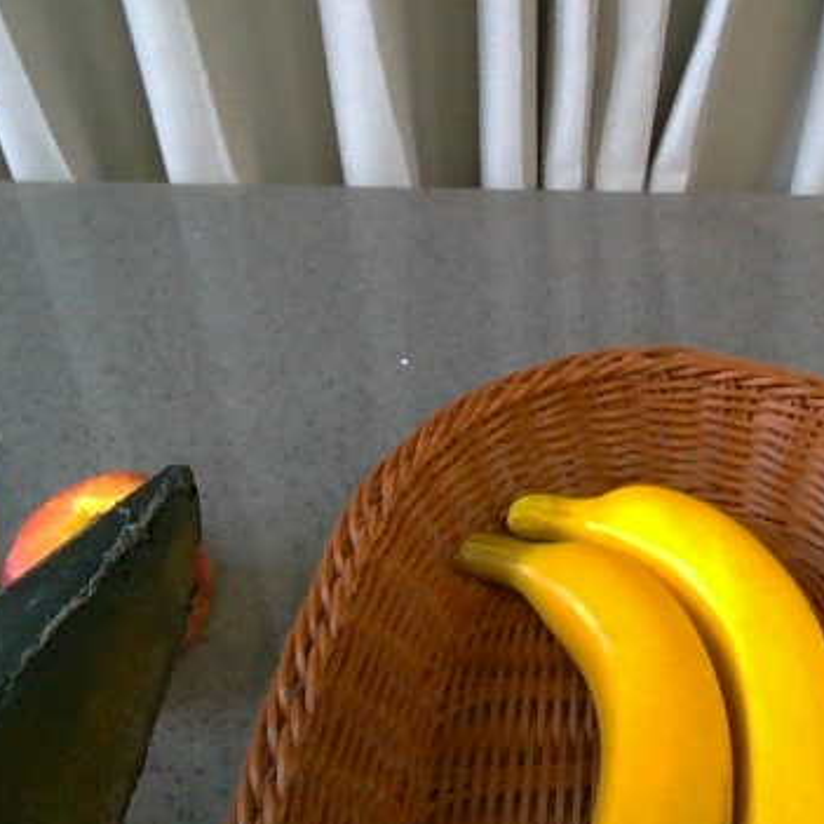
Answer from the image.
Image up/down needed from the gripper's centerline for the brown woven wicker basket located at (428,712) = down
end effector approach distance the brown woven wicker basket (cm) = 12
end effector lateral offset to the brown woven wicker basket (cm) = left: 4
